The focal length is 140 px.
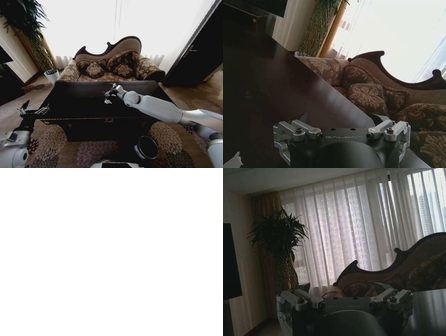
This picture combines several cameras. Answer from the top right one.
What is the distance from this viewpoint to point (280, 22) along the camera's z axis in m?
2.23

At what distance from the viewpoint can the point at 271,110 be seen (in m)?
0.25

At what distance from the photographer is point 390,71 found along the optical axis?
6.588 ft

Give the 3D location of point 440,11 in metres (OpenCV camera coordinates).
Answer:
(1.266, -0.867, 1.607)

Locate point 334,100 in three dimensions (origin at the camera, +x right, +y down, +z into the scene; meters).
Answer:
(0.002, 0.040, 0.368)

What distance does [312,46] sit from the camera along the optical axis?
2.01 meters

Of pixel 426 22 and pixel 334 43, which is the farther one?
pixel 334 43

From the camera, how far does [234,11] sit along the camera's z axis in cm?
172.4

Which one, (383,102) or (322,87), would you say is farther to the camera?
(383,102)

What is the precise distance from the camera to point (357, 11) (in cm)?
221.7

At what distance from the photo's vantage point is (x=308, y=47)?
2.02m

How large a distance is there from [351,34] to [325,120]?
2.27 metres

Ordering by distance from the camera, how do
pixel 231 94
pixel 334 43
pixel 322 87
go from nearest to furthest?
pixel 231 94, pixel 322 87, pixel 334 43

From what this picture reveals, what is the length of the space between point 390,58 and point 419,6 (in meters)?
0.71

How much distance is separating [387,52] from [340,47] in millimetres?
865

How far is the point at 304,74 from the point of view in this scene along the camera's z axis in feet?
1.43

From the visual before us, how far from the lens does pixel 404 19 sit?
1.82 m

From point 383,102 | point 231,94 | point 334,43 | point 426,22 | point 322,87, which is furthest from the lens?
point 334,43

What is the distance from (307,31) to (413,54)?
4.788 feet

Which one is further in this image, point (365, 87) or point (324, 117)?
point (365, 87)

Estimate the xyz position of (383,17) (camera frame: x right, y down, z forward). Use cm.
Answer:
(73.9, -98.5, 197.9)

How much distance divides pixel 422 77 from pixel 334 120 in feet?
6.22

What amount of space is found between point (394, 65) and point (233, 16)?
2.27m
